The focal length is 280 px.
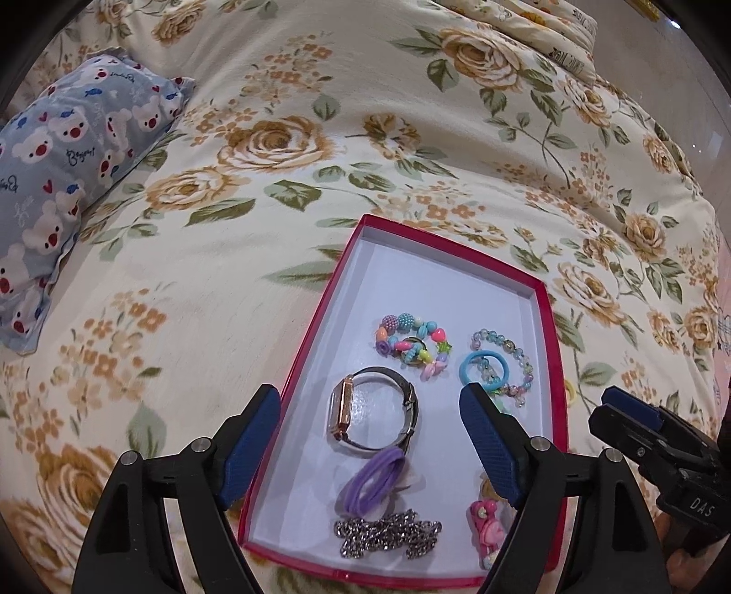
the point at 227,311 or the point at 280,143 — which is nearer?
the point at 227,311

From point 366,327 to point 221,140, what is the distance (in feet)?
1.329

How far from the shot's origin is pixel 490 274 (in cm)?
28.4

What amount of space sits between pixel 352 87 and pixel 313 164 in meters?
0.153

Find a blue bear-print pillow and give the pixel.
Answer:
(69, 174)

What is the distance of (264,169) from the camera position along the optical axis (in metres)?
0.360

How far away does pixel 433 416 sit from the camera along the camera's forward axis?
191 mm

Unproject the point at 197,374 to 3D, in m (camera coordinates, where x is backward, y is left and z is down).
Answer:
(-0.185, 0.134, 0.048)

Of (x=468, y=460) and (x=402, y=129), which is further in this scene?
(x=402, y=129)

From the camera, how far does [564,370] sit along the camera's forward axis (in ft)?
0.800

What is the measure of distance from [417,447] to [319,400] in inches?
2.94

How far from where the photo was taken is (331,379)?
192 millimetres

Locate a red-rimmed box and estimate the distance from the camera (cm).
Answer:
(315, 320), 18.7 cm

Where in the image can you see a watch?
(375, 411)

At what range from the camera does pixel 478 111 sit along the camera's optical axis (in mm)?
374

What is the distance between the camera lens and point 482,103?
36.5cm

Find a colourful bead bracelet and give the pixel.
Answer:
(411, 343)

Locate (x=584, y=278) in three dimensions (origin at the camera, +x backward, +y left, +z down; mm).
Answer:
(-343, -333, -53)

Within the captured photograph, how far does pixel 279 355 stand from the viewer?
0.652 ft

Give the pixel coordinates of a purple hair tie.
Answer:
(373, 480)

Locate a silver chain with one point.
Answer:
[389, 535]

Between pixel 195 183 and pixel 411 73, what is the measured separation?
1.265ft
